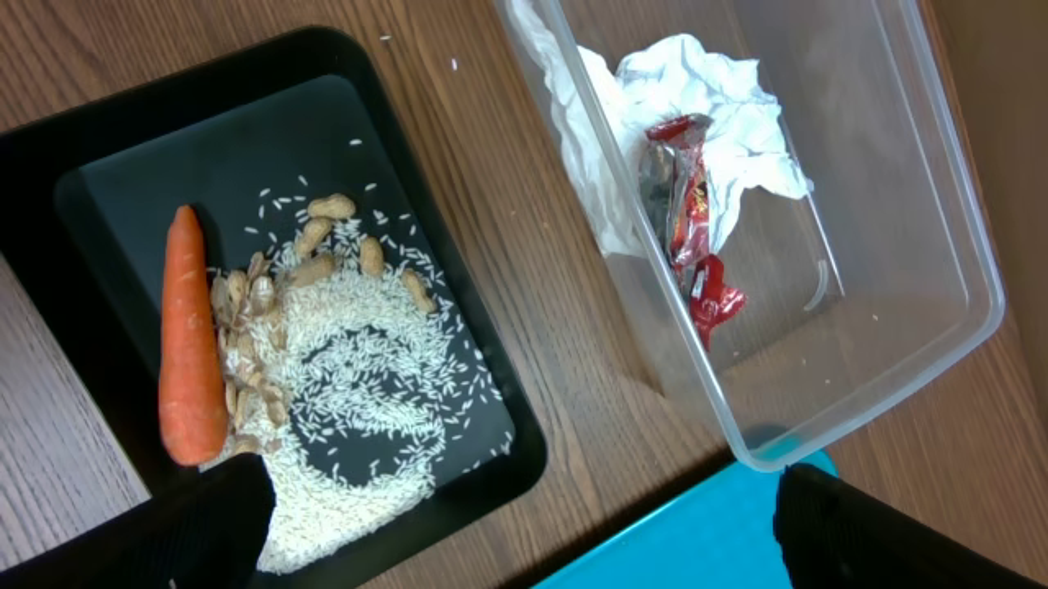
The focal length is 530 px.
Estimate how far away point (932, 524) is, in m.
0.43
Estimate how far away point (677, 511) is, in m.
0.37
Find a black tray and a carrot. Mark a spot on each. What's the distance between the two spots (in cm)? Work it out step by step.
Black tray: at (89, 283), depth ≈ 27.4 cm
Carrot: at (194, 424), depth ≈ 26.8 cm
Gap in the image plane ≈ 9.3 cm
Depth gap = 27.4 − 26.8 = 0.6 cm
Total distance = √(gap in the image plane² + depth gap²) = √(9.3² + 0.6²) = 9.3 cm
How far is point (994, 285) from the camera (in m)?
0.29
